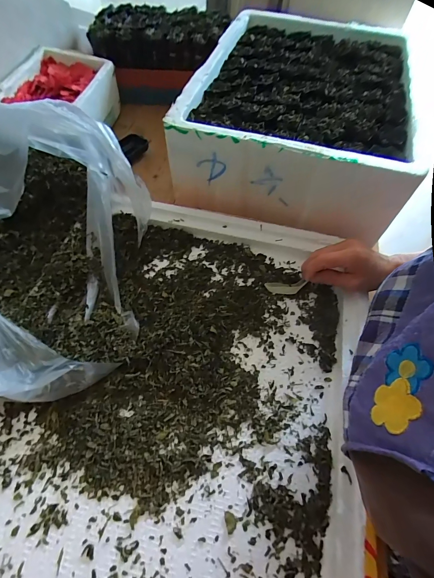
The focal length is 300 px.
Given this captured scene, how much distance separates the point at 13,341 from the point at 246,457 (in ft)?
0.939

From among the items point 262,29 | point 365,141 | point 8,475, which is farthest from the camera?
point 262,29

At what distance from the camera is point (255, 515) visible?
313mm

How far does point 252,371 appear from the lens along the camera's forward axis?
15.32 inches

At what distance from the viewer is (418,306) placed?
0.844 feet

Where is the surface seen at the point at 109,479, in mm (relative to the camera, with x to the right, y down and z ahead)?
(-116, 205, 325)

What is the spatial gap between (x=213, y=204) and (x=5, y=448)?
0.439m

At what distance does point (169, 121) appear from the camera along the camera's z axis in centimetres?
42.3

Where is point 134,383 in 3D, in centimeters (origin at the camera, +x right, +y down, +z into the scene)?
(-10.2, 11.7, 36.9)

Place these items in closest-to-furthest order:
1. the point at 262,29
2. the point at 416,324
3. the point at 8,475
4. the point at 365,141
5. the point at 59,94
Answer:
the point at 416,324 → the point at 8,475 → the point at 365,141 → the point at 59,94 → the point at 262,29

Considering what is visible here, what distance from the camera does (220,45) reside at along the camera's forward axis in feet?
1.860

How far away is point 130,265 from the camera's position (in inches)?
17.77

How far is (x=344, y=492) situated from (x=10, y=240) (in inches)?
21.49

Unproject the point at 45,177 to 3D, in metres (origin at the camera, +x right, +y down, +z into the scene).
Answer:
(-0.262, -0.170, 0.454)

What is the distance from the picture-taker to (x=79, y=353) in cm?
36.0

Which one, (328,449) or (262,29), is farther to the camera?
(262,29)

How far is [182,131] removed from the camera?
42.2 centimetres

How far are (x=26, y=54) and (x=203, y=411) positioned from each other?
72.2 centimetres

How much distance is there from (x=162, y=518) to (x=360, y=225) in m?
0.462

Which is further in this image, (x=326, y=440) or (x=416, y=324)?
(x=326, y=440)

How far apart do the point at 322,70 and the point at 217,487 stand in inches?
27.16

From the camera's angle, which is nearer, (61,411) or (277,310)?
(61,411)

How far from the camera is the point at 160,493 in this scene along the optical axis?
321mm
